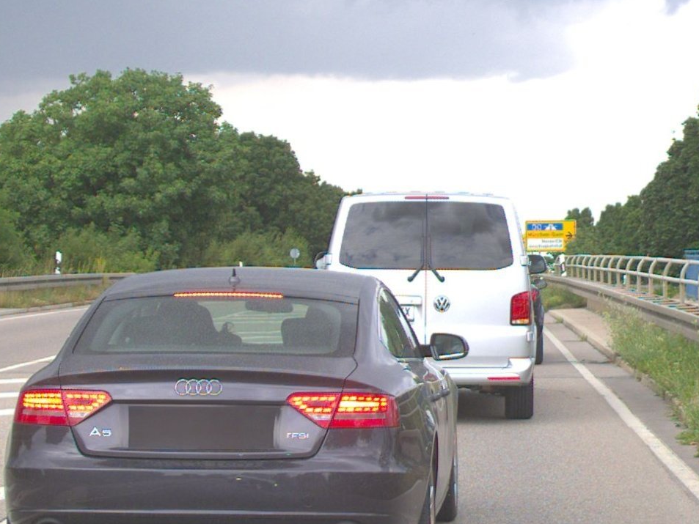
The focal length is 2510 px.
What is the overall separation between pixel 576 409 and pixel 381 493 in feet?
43.7

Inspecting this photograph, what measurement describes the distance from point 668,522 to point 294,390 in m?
4.47

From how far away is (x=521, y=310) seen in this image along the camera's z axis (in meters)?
20.9

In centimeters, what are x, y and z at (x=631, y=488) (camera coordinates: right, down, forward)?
(178, 142, 1578)

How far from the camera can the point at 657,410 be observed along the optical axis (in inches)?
907

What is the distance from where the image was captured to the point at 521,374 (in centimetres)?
2078

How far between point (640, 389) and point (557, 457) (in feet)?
28.0

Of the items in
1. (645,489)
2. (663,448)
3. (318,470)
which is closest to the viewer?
(318,470)

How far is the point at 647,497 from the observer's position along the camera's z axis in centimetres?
1517

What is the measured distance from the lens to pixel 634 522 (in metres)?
13.8

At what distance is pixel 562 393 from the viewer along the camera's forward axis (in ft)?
83.0

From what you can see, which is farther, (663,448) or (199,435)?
(663,448)

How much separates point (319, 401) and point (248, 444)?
35cm

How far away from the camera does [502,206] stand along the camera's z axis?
818 inches

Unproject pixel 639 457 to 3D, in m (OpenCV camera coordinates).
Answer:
(2.08, 1.39, 17.94)

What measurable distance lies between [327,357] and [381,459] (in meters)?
0.63

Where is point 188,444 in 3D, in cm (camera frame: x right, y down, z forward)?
(-64, 72, 1005)

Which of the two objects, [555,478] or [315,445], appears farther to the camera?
[555,478]

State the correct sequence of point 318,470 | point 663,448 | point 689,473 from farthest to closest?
1. point 663,448
2. point 689,473
3. point 318,470

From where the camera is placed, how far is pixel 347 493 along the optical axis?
9.87 m

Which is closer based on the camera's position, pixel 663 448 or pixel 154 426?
pixel 154 426

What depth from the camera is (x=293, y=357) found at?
1045 centimetres

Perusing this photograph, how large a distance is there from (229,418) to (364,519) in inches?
26.2
